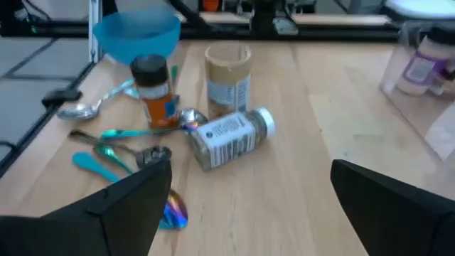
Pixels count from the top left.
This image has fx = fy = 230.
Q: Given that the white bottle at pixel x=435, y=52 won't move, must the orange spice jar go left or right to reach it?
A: Right
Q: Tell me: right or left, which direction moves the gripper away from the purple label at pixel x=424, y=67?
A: Left
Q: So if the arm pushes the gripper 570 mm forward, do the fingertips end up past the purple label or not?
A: Yes
